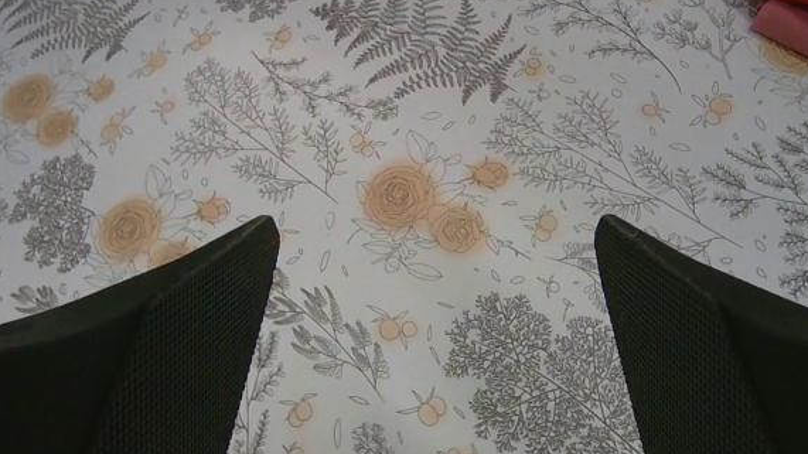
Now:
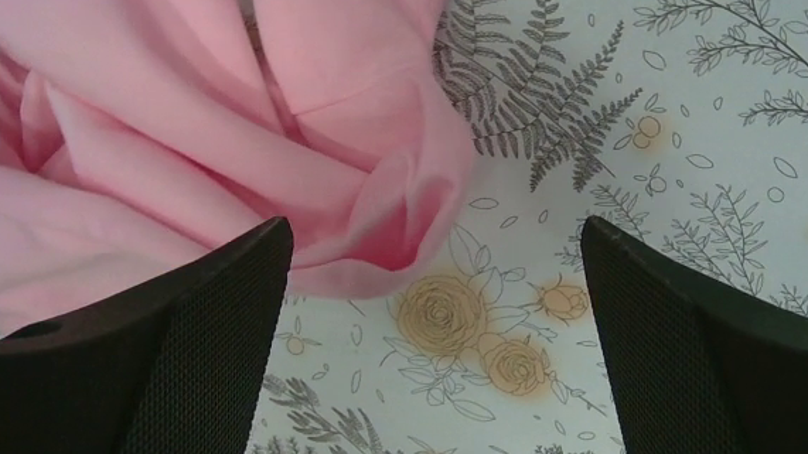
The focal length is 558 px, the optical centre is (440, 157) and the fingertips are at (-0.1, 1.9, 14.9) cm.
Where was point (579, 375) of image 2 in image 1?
[507, 229]
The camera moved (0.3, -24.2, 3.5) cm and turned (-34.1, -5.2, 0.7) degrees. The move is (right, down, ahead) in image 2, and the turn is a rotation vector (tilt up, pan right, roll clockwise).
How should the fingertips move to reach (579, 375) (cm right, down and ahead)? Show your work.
Match in image 1: (507, 229)
Lens distortion: small
Without the rotation = (507, 229) rotated by (34.1, 5.2, -0.7) degrees = (570, -128)
Parallax in y = -128 - 375 = -503 px
Pixels from centre = -128 - 157 = -285 px
Depth = (focal length * move down - pixels from centre * move ahead) / parallax = (558 * (-24.2) - (-285) * 3.5) / (-503) = (-13503.6 - (-997.5)) / (-503) = -12506.1 / (-503) = 24.9 cm
Right of the camera = (x - centre x) * depth / focal length = (579 - 440) * 24.9 / 558 = 6.2 cm
Down from the camera = (y - centre y) * depth / focal length = (375 - 157) * 24.9 / 558 = 9.7 cm
From the fingertips = (right, down, depth) - fingertips = (6.2, 9.7, 24.9) - (-0.1, 1.9, 14.9) = (6.3, 7.8, 10.0) cm
Would closing now pinch that exact spot? no
